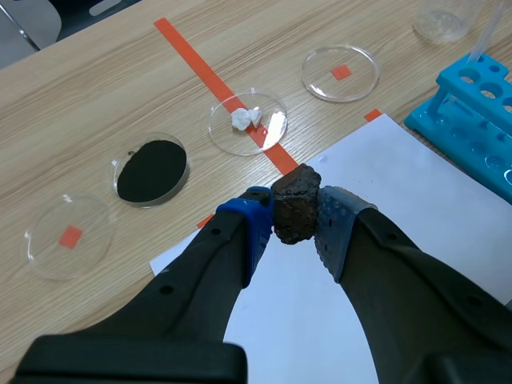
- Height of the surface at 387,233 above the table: 185 mm.
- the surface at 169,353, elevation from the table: 228 mm.
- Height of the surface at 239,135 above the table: 0 mm.
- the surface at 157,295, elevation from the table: 209 mm.
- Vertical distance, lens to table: 286 mm.
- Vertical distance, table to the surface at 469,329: 211 mm.
